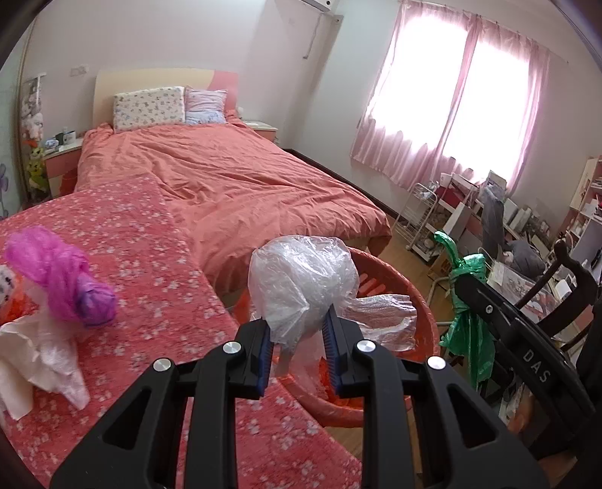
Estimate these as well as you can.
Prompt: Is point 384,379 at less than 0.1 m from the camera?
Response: Yes.

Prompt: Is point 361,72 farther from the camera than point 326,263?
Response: Yes.

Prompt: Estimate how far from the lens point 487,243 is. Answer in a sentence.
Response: Point 487,243 sits 0.97 m from the camera.

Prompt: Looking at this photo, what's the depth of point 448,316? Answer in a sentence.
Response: The picture puts point 448,316 at a depth of 1.38 m.

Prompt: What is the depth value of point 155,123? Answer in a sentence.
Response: Looking through the camera, point 155,123 is about 1.50 m away.

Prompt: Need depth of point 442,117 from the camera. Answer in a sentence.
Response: Along the camera's viewing axis, point 442,117 is 1.70 m out.

